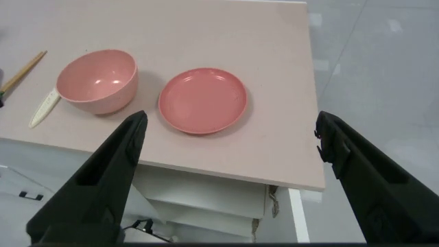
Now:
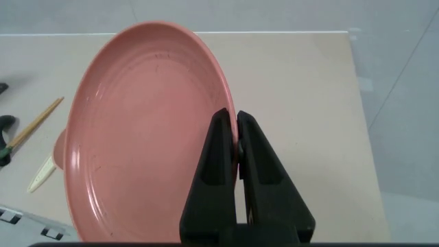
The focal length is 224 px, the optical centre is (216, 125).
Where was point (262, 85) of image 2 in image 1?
[234, 43]
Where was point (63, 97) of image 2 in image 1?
[46, 51]
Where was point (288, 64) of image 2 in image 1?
[256, 27]
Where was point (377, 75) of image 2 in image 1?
[329, 43]
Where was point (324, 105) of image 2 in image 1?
[283, 58]
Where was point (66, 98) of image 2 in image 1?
[48, 52]
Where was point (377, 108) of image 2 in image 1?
[329, 73]
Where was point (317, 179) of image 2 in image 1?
[275, 108]
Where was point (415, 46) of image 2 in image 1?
[356, 18]
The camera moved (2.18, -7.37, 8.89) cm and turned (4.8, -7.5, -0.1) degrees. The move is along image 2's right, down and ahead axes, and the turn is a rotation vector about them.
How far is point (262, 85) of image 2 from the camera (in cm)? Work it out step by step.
Same point in image 1: (234, 43)
Lens distortion: small
Without the rotation = (234, 43) rotated by (-4.8, 7.5, 0.1) degrees = (263, 62)
Disparity in y = 62 - 85 = -23 px
Pixels from centre = 62 - 125 = -63 px
Depth = (focal length * move down - pixels from centre * move ahead) / disparity = (224 * (-7.37) - (-63) * 8.89) / (-23) = (-1650.88 - (-560.07)) / (-23) = -1090.81 / (-23) = 47.4 cm
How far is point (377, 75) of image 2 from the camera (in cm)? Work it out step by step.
Same point in image 1: (329, 43)
Lens distortion: small
Without the rotation = (329, 43) rotated by (-4.8, 7.5, 0.1) degrees = (365, 58)
Disparity in y = 58 - 75 = -17 px
Pixels from centre = 58 - 125 = -67 px
Depth = (focal length * move down - pixels from centre * move ahead) / disparity = (224 * (-7.37) - (-67) * 8.89) / (-17) = (-1650.88 - (-595.63)) / (-17) = -1055.25 / (-17) = 62.1 cm
